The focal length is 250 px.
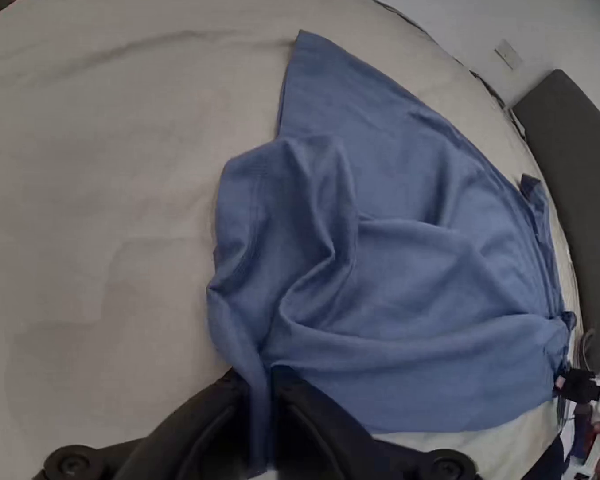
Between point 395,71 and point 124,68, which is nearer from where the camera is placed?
point 124,68

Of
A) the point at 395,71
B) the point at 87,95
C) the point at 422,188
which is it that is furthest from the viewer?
the point at 395,71

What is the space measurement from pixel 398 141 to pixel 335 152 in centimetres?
7.1

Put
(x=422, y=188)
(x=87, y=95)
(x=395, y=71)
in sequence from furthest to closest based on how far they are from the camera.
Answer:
(x=395, y=71)
(x=422, y=188)
(x=87, y=95)

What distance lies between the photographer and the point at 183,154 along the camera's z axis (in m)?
0.123

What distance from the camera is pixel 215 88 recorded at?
146 mm

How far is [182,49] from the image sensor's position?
15.0cm

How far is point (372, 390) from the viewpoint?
12.8cm

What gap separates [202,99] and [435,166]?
178 mm

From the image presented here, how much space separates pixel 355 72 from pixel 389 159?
107 millimetres

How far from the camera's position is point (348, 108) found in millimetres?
178

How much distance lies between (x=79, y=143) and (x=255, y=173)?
0.104 m

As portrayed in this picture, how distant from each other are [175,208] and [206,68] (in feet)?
0.386

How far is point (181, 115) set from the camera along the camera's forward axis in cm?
12.9

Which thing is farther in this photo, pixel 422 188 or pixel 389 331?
pixel 422 188

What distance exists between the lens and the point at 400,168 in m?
0.170

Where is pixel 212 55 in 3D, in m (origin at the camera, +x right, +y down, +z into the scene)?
(-0.063, -0.150, 0.159)

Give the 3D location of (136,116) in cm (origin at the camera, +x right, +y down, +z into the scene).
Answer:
(-9.2, -7.6, 11.6)

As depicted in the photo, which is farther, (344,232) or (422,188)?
(422,188)

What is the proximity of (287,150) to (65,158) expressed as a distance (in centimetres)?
12.5

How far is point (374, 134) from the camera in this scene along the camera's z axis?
17.5cm

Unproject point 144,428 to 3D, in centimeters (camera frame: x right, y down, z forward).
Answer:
(-6.7, 8.4, 7.6)

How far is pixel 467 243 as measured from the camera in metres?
0.158
